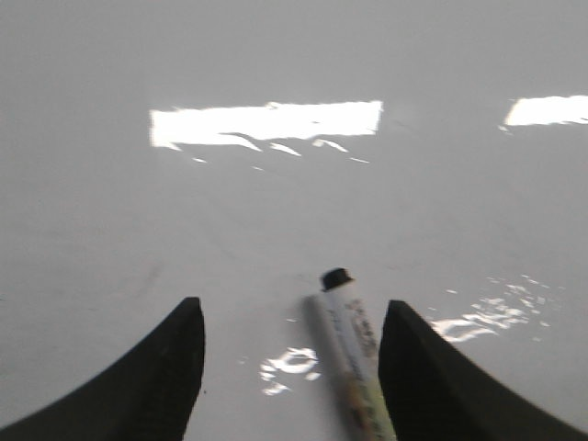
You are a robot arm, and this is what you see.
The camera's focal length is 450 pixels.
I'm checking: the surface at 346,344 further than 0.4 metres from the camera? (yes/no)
no
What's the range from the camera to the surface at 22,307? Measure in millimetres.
175 millimetres
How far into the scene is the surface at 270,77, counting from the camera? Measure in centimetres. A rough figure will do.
24 centimetres
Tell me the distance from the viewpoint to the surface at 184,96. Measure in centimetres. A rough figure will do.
22 centimetres
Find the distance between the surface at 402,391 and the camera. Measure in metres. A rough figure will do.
0.10 metres
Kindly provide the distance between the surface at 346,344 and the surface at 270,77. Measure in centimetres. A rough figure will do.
14 centimetres
